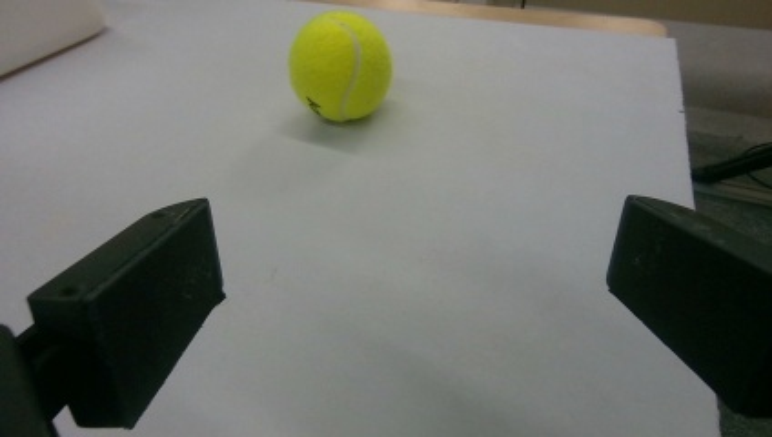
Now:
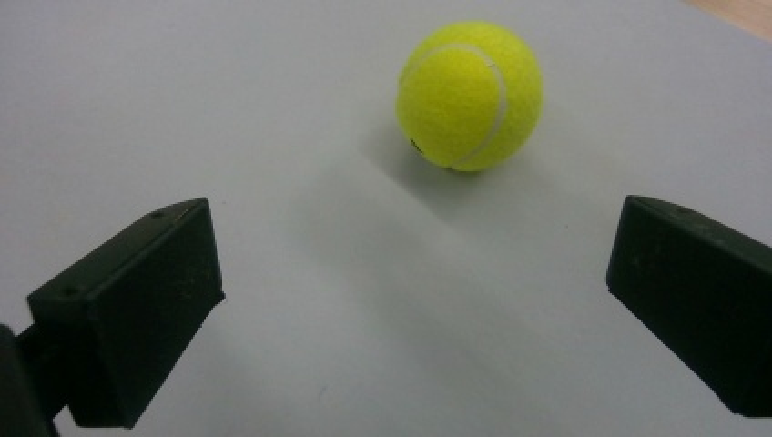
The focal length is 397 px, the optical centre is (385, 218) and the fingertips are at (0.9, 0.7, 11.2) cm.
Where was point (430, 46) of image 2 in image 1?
[304, 29]
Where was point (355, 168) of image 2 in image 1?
[271, 140]
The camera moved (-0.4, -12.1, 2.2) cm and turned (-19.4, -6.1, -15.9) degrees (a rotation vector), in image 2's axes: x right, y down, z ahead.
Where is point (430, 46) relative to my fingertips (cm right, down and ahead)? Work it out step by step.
In image 1: (304, 29)
Lens distortion: small
With the camera's turn undone = (304, 29) rotated by (19.4, 6.1, 15.9) degrees = (422, -187)
Parallax in y = -187 - 46 = -233 px
Pixels from centre = -187 - 218 = -405 px
Depth = (focal length * move down - pixels from centre * move ahead) / parallax = (397 * (-12.1) - (-405) * 2.2) / (-233) = (-4803.7 - (-891)) / (-233) = -3912.7 / (-233) = 16.8 cm
Right of the camera = (x - centre x) * depth / focal length = (430 - 385) * 16.8 / 397 = 1.9 cm
Down from the camera = (y - centre y) * depth / focal length = (46 - 218) * 16.8 / 397 = -7.3 cm
Offset = (right, down, depth) - fingertips = (1.9, -7.3, 16.8) - (0.9, 0.7, 11.2) = (1.0, -8.0, 5.6) cm
Between the fingers? no
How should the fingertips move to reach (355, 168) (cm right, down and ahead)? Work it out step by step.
In image 1: (271, 140)
Lens distortion: small
With the camera's turn undone = (271, 140) rotated by (19.4, 6.1, 15.9) degrees = (351, -38)
Parallax in y = -38 - 168 = -206 px
Pixels from centre = -38 - 218 = -256 px
Depth = (focal length * move down - pixels from centre * move ahead) / parallax = (397 * (-12.1) - (-256) * 2.2) / (-206) = (-4803.7 - (-563.2)) / (-206) = -4240.5 / (-206) = 20.6 cm
Right of the camera = (x - centre x) * depth / focal length = (355 - 385) * 20.6 / 397 = -1.6 cm
Down from the camera = (y - centre y) * depth / focal length = (168 - 218) * 20.6 / 397 = -2.6 cm
Offset = (right, down, depth) - fingertips = (-1.6, -2.6, 20.6) - (0.9, 0.7, 11.2) = (-2.5, -3.3, 9.4) cm
Between the fingers? no
